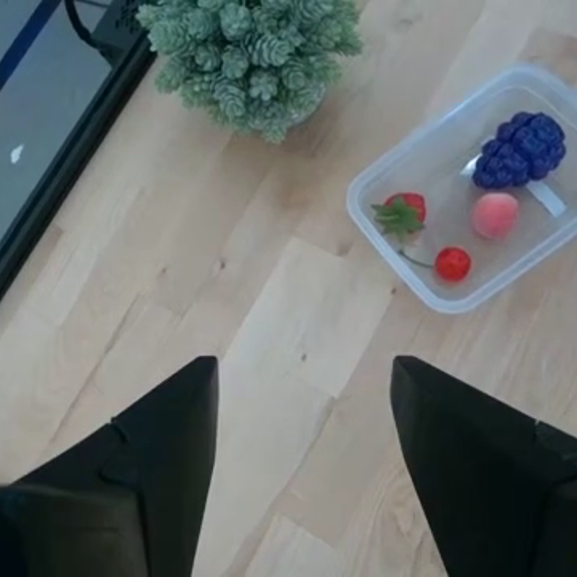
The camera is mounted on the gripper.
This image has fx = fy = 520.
**Grasp planning: width of the peach-coloured ball @ 494,213 (centimeters)? Round it. Just the number.**
3

**what is distance of the red cherry @ 452,258 to the camera
(Unit: centimeters) Round it. Just the number.**
37

**Tell me the distance between the red cherry @ 452,258 and the pale-green spiky ball @ 252,69. (Unit: centimeters) Round it. Just the number.**
19

**Tell me the distance between the peach-coloured ball @ 494,213 and the small strawberry @ 403,210. (Unit: centimeters) Round it. Just the number.**
6

